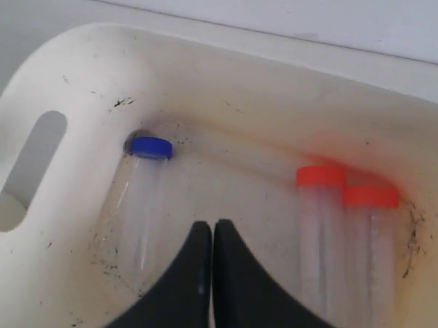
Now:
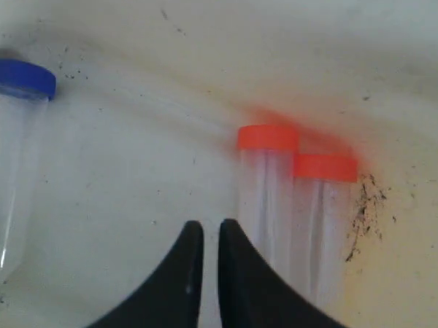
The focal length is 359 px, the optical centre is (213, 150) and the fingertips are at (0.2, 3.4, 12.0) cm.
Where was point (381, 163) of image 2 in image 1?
[414, 192]
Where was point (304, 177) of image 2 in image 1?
[352, 205]
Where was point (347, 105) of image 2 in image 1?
[362, 147]
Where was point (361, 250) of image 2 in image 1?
[414, 267]
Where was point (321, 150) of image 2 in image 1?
[365, 183]
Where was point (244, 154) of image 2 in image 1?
[301, 189]
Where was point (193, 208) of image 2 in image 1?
[267, 232]
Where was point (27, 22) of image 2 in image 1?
[154, 113]
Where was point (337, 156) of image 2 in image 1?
[377, 187]
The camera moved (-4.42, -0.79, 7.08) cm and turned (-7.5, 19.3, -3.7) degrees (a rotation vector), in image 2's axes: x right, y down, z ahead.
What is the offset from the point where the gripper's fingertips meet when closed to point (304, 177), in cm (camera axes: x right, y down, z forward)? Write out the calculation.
In image 1: (352, 205)
Lens distortion: small
With the camera's turn undone = (352, 205) rotated by (7.5, -19.3, 3.7) degrees = (222, 160)
Parallax in x = 222 - 304 = -82 px
Pixels from centre = 222 - 213 = 9 px
Depth = (focal length · move right - pixels from centre · move ahead) / parallax = (359 · (-4.42) - 9 · 7.08) / (-82) = (-1586.78 - 63.72) / (-82) = -1650.5 / (-82) = 20.1 cm
Right of the camera = (x - centre x) · depth / focal length = (304 - 213) · 20.1 / 359 = 5.1 cm
Down from the camera = (y - centre y) · depth / focal length = (177 - 150) · 20.1 / 359 = 1.5 cm
From the fingertips = (right, down, depth) - fingertips = (5.1, 1.5, 20.1) - (0.2, 3.4, 12.0) = (4.9, -1.9, 8.1) cm
Between the fingers? no
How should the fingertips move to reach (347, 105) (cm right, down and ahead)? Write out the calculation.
In image 1: (362, 147)
Lens distortion: small
With the camera's turn undone = (362, 147) rotated by (7.5, -19.3, 3.7) degrees = (235, 107)
Parallax in x = 235 - 347 = -112 px
Pixels from centre = 235 - 213 = 22 px
Depth = (focal length · move right - pixels from centre · move ahead) / parallax = (359 · (-4.42) - 22 · 7.08) / (-112) = (-1586.78 - 155.76) / (-112) = -1742.54 / (-112) = 15.6 cm
Right of the camera = (x - centre x) · depth / focal length = (347 - 213) · 15.6 / 359 = 5.8 cm
Down from the camera = (y - centre y) · depth / focal length = (105 - 150) · 15.6 / 359 = -2.0 cm
From the fingertips = (right, down, depth) - fingertips = (5.8, -2.0, 15.6) - (0.2, 3.4, 12.0) = (5.6, -5.4, 3.6) cm
Between the fingers? no
